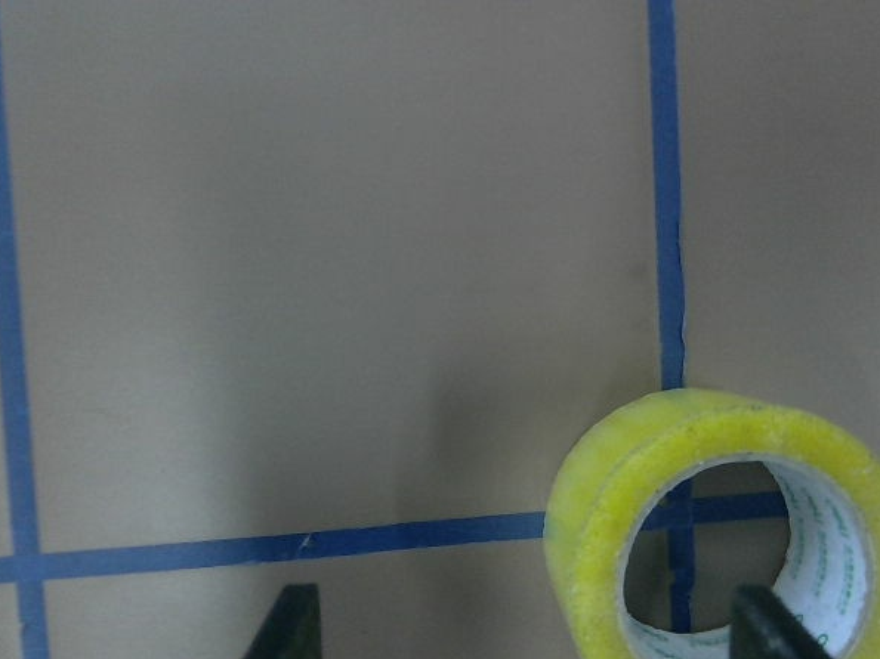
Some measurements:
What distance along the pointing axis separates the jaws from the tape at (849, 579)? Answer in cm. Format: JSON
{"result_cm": 4.7}
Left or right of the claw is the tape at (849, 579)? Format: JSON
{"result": "right"}
